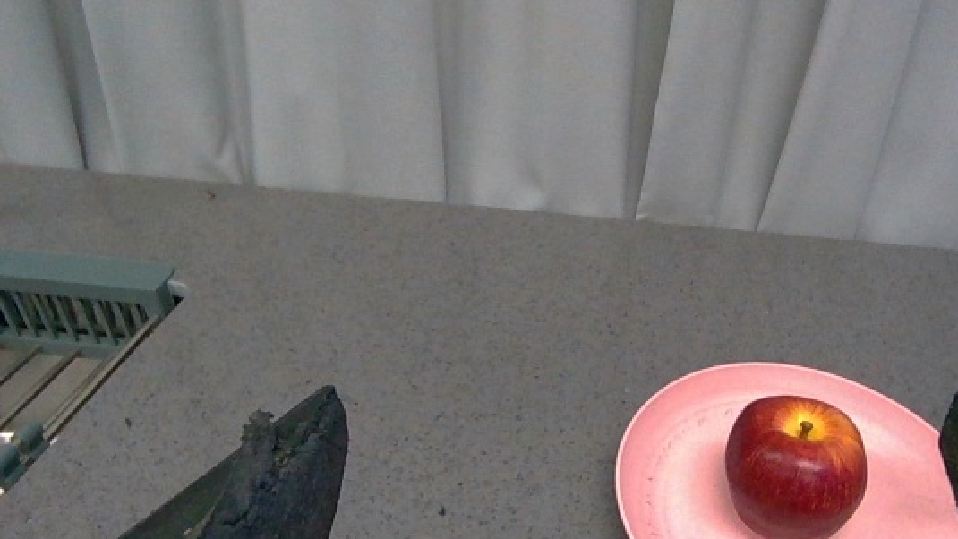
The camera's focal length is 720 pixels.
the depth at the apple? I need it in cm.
roughly 38 centimeters
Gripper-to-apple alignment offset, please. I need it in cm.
right by 11 centimeters and down by 20 centimeters
